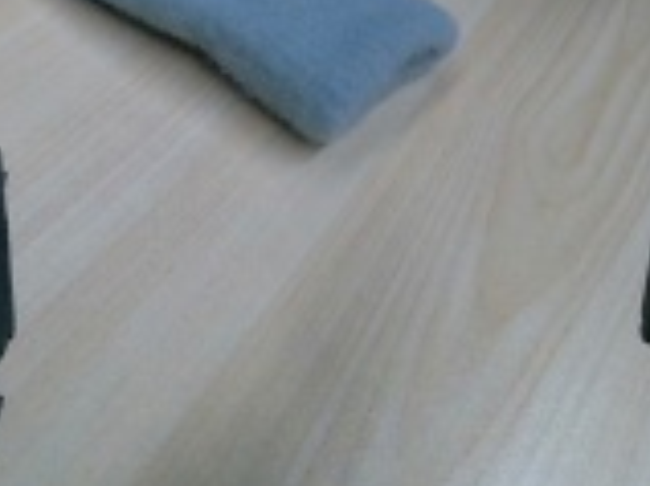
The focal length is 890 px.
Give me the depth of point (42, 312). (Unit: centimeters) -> Depth: 15.0 centimeters.
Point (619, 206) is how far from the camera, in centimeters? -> It's roughly 21.1 centimeters from the lens.
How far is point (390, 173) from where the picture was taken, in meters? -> That's 0.194 meters.
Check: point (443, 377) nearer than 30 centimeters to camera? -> Yes
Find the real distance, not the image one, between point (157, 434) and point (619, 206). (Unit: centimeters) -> Around 12.2 centimeters.
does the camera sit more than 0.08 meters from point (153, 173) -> Yes
